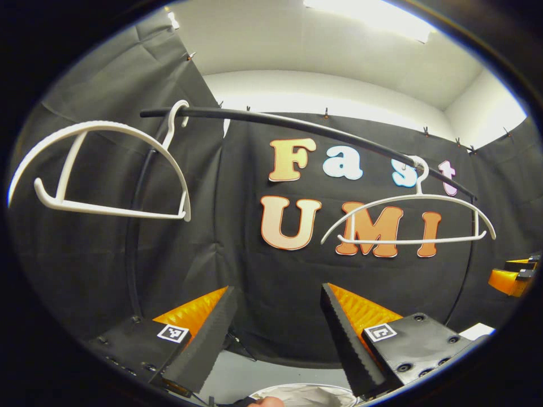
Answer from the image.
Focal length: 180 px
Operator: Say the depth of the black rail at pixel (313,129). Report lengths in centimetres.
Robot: 24.3 cm
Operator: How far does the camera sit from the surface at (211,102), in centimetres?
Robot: 91.7 cm
